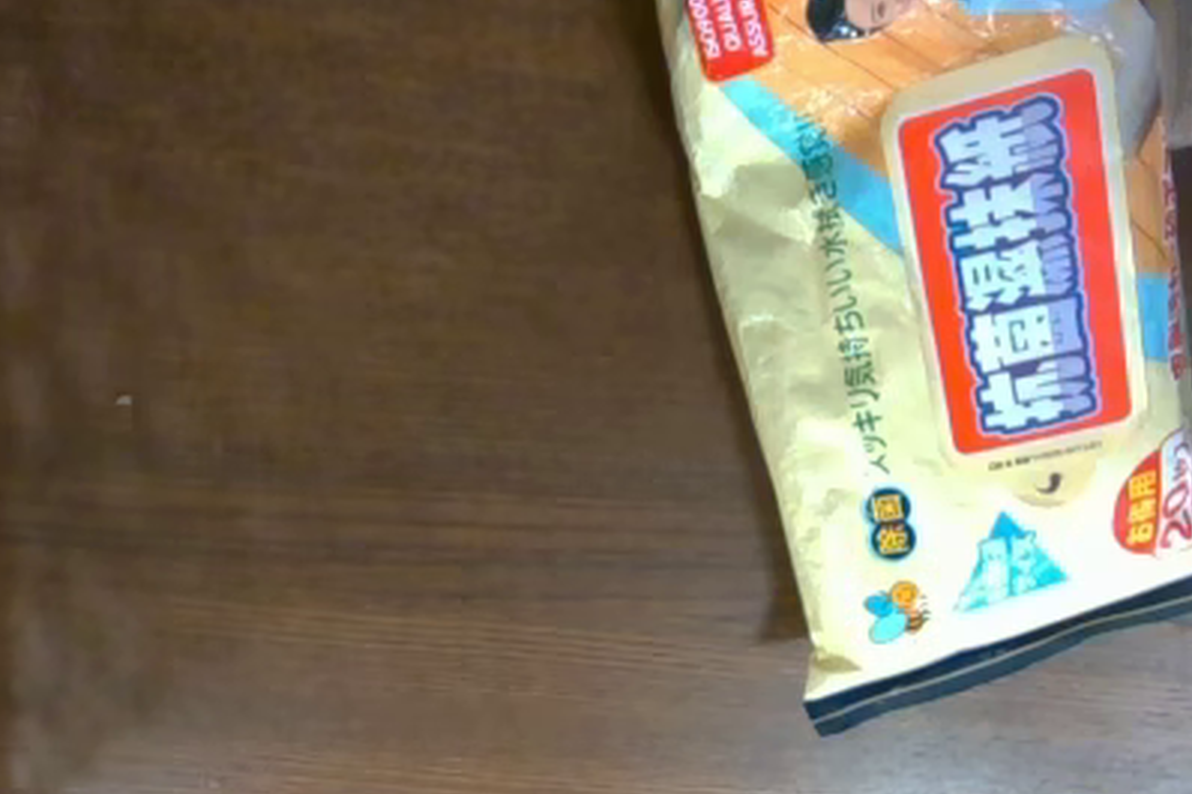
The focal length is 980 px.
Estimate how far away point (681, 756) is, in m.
0.30
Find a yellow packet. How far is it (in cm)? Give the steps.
Location: (920, 112)
Edge pixels: (738, 356), (1175, 263)
Span in the image = √((1175 − 738)² + (356 − 263)²) = 447 px
Actual span ≈ 10.6 cm
Distance = focal length × actual span / span in the image = 980 × 10.6 / 447 = 23.2 cm
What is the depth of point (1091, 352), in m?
0.24
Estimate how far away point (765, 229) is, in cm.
25.0
